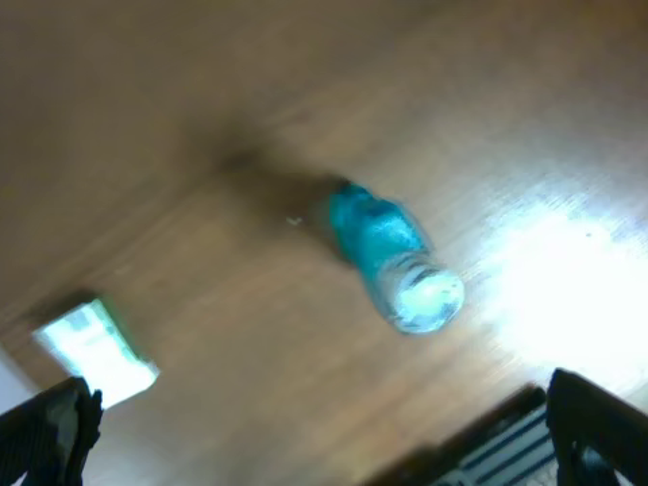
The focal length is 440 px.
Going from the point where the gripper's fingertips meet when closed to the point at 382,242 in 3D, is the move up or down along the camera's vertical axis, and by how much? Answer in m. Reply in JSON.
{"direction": "up", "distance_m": 0.035}

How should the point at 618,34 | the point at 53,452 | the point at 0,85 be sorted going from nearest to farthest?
the point at 53,452, the point at 0,85, the point at 618,34

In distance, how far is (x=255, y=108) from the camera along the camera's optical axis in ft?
1.11

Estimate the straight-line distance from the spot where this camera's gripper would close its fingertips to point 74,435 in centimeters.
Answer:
4.4

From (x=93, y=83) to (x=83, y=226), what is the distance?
11.3 cm

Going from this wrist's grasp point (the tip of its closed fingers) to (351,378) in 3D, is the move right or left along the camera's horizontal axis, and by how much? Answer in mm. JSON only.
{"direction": "right", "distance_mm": 29}

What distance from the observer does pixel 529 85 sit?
349 millimetres

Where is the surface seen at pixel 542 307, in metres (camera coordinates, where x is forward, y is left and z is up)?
(0.390, -0.190, -0.056)

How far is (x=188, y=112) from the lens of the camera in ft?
1.10

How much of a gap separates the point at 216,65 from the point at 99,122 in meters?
0.10

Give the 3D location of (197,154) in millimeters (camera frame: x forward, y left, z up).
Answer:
(341, 100, 70)

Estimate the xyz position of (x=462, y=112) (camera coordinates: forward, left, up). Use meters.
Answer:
(0.350, -0.109, 0.103)

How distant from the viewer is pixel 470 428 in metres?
0.41

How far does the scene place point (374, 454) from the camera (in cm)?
41.0

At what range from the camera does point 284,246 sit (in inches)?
14.24

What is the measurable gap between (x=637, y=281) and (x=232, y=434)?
38.3 centimetres

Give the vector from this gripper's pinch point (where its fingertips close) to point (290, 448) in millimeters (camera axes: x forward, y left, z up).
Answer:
(308, 26, -156)

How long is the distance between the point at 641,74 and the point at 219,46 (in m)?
0.33

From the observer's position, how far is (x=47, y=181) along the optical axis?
337 millimetres

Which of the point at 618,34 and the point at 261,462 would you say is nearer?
the point at 618,34

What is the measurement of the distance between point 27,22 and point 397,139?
0.29 metres

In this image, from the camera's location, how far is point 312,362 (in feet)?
1.26

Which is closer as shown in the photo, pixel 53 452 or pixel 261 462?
pixel 53 452

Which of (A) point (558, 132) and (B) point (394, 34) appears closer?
(B) point (394, 34)

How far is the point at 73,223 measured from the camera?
0.34 m

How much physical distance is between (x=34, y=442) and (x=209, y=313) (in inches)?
12.13

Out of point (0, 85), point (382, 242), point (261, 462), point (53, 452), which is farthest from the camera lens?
point (261, 462)
